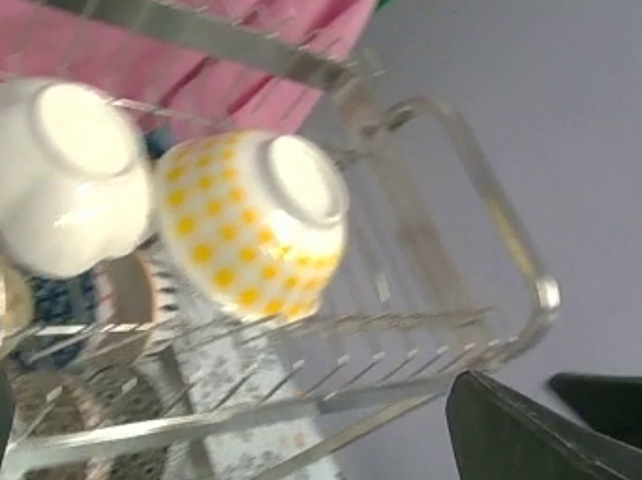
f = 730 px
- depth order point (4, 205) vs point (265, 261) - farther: point (265, 261)
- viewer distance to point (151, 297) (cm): 61
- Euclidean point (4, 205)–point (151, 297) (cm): 33
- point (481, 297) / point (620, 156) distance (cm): 20
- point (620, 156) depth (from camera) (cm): 71
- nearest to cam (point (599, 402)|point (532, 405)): point (532, 405)
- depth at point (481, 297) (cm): 81
